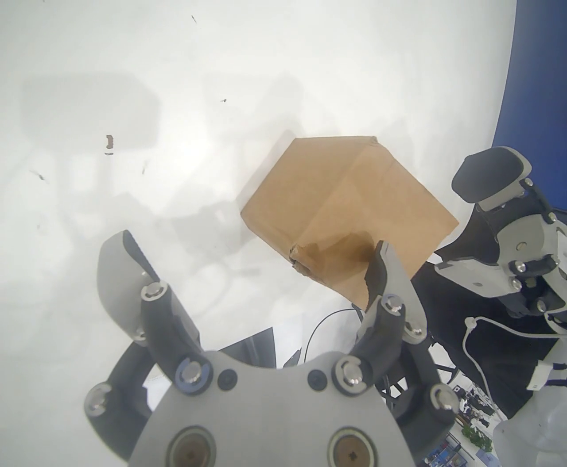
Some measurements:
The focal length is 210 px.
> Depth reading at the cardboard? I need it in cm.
about 10.9 centimetres
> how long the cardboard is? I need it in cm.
about 12.5 centimetres
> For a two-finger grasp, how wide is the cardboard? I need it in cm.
about 8.1 centimetres
